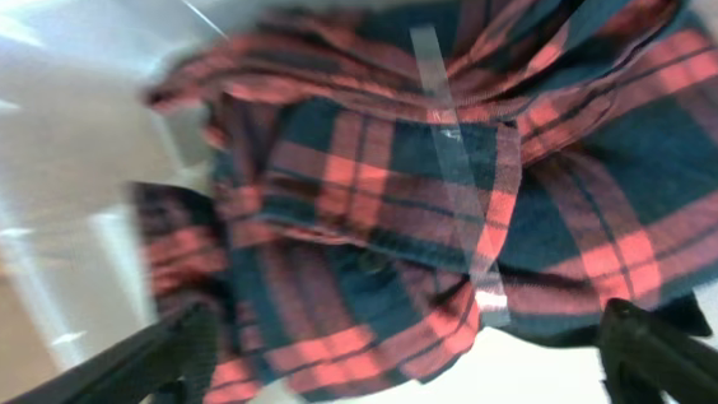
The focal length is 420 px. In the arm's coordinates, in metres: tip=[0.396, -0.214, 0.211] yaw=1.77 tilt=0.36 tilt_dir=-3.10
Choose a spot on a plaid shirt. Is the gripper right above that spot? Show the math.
Plaid shirt: at (632, 137)
Going straight down, the gripper lands at: (384, 229)
Error right in the picture: about 0.114 m
Error up in the picture: about 0.043 m
Picture right, in the arm's axes = (cos(yaw), sin(yaw)) = (cos(1.77), sin(1.77)) = (-0.198, 0.980)
Picture up, in the arm's axes = (-sin(yaw), cos(yaw)) = (-0.980, -0.198)
Move = error right * picture right + error up * picture up = 0.114 * (-0.198, 0.980) + 0.043 * (-0.980, -0.198) = (-0.065, 0.103) m
New position = tip + move = (0.396, -0.214) + (-0.065, 0.103) = (0.331, -0.111) m
Length of the move = sqrt((-0.065)^2 + 0.103^2) = 0.122 m
Lined up (within 0.02 m)? 0.122 >= 0.02, so no
